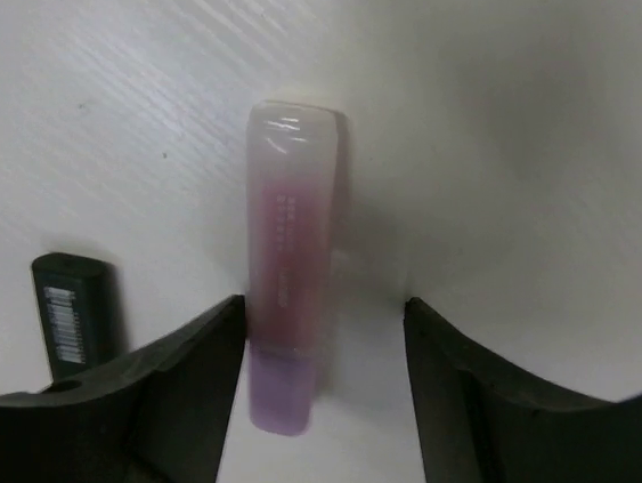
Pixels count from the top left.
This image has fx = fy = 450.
1. what depth is the pastel purple marker seen at 290,264 at
Roughly is fine.
Around 5 in.
2. Depth to pixel 176,389, please. Roughly is fine.
Around 3 in.
3. I'd like the distance from the camera to pixel 113,81. Roughly is fine.
Around 5 in.
